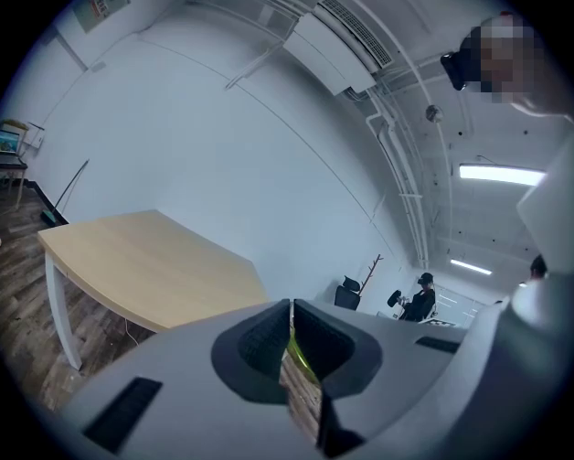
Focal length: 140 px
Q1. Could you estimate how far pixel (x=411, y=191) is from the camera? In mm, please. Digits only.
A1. 1700

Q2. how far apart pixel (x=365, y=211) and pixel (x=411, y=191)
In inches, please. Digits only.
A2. 34.7

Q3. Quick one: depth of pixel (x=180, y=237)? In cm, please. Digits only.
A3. 79.5

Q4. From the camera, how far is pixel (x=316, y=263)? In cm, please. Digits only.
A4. 169.3

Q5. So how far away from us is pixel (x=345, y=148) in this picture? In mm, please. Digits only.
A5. 1580

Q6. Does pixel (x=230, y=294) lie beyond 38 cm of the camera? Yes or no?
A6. Yes

